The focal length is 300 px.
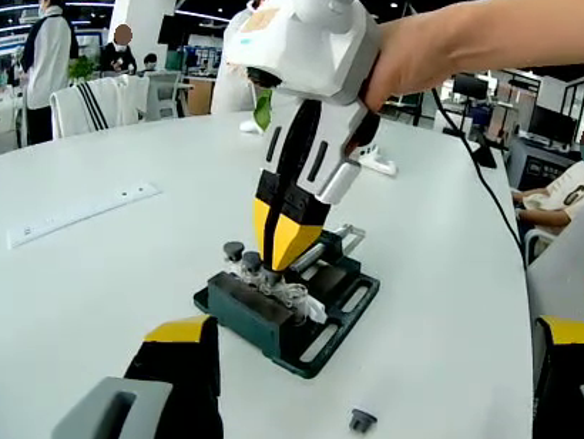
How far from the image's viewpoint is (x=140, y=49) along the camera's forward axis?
448.6 centimetres

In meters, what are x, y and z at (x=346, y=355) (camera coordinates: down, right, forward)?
(0.116, 0.041, 0.235)

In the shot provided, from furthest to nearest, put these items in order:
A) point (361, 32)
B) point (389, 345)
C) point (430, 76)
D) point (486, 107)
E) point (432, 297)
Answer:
point (486, 107) > point (432, 297) > point (389, 345) > point (430, 76) > point (361, 32)

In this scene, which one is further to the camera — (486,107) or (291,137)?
(486,107)

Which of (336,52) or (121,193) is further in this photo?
(121,193)

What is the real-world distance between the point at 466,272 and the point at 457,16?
319 millimetres

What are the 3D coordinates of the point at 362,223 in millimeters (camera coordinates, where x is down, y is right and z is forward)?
(6, 110, 463)

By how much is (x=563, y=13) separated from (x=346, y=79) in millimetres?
167

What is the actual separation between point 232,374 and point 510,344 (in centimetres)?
26.5

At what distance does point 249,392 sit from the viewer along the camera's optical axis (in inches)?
7.82

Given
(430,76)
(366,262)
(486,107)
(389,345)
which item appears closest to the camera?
(430,76)

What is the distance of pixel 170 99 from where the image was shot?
9.333ft

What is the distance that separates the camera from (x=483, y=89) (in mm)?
3194

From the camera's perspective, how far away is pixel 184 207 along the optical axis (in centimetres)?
45.7

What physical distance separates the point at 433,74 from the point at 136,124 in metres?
1.081

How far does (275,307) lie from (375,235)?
0.814ft

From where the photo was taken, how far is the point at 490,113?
3644mm

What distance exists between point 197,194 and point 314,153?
0.356 meters

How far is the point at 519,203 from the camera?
1.003m

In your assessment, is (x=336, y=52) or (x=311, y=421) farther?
(x=311, y=421)

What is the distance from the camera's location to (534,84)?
3.817m

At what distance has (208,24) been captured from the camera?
5.272m

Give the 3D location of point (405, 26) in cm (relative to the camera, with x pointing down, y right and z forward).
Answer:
(-12.8, 6.8, 15.9)
